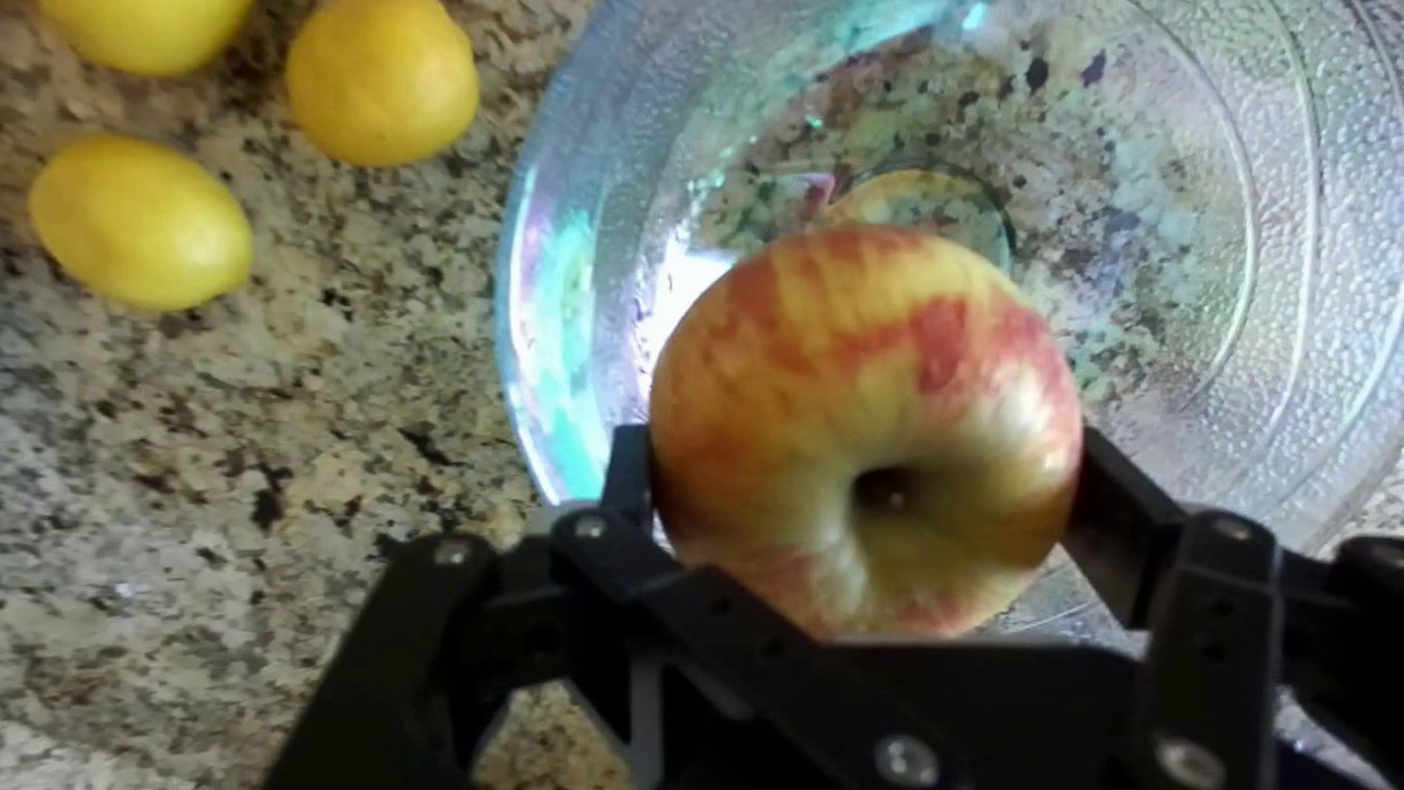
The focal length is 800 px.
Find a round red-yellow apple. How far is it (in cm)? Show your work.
Location: (867, 433)
Endpoints: (746, 259), (982, 624)
Size in pixels = sqrt((982 - 746)^2 + (624 - 259)^2) = 435 px
Real size ≈ 7.9 cm
Distance from the camera = focal length * real size / size in pixels = 800 * 7.9 / 435 = 14.5 cm
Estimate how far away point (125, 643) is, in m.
0.412
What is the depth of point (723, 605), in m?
0.093
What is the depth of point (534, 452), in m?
0.259
